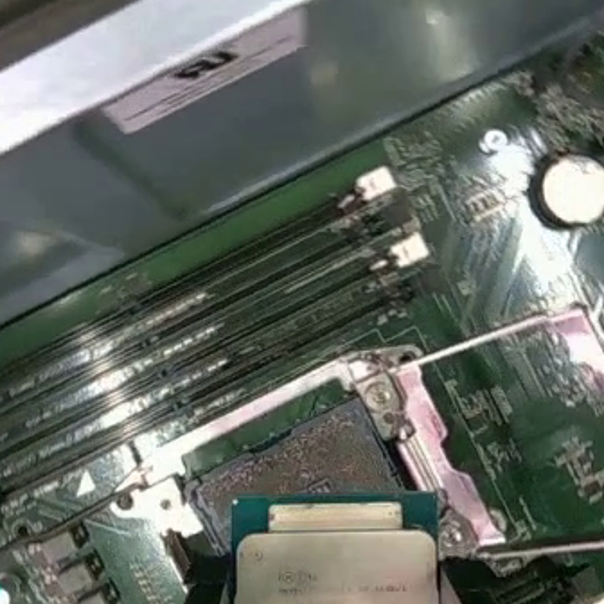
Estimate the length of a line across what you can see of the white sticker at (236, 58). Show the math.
True span ~ 3.1 cm
Endpoints: (114, 120), (305, 24)
Span in the image = sqrt((305 - 114)**2 + (120 - 24)**2) = 214 px
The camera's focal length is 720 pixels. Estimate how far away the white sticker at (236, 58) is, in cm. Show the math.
Depth = focal length * true span / span in the image = 720 * 3.1 / 214 = 10.4 cm
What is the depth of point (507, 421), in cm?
21.5
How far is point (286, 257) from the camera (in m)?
0.211
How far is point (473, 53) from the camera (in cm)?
17.7
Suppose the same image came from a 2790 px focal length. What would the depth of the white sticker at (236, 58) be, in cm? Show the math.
Depth = focal length * true span / span in the image = 2790 * 3.1 / 214 = 40.4 cm
